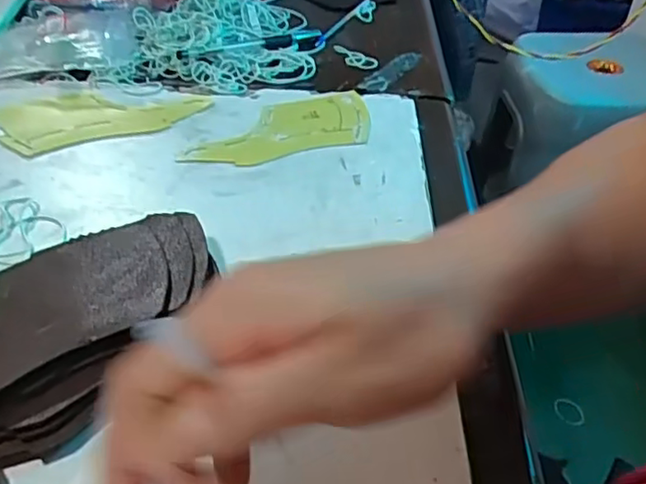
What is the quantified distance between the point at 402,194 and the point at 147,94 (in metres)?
0.234

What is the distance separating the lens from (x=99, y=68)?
516 mm

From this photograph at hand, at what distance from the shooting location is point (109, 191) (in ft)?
1.355

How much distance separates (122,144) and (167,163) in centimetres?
4.3

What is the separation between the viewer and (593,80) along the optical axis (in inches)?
48.45

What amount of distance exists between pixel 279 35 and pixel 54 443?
437 mm

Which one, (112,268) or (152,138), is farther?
(152,138)

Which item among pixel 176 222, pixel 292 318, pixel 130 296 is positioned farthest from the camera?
pixel 176 222

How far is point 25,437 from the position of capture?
0.896ft

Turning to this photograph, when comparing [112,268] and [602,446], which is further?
[602,446]

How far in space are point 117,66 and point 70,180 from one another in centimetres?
14.3

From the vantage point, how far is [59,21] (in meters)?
0.550

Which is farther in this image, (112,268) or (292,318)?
(112,268)

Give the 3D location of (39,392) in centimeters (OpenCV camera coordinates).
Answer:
(-12.3, 6.5, 28.2)

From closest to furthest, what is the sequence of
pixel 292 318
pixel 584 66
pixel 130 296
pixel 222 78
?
pixel 292 318 < pixel 130 296 < pixel 222 78 < pixel 584 66

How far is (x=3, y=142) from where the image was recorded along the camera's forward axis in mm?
454

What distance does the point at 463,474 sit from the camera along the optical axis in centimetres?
26.8

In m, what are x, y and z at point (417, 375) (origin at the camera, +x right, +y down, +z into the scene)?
(0.027, 0.038, 0.184)

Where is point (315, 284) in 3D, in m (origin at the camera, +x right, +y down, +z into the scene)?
(-0.002, 0.012, 0.188)

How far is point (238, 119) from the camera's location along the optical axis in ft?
1.604

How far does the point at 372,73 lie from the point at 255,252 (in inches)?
9.76

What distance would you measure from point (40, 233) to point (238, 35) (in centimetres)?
28.7

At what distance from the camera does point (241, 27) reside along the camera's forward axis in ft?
1.967
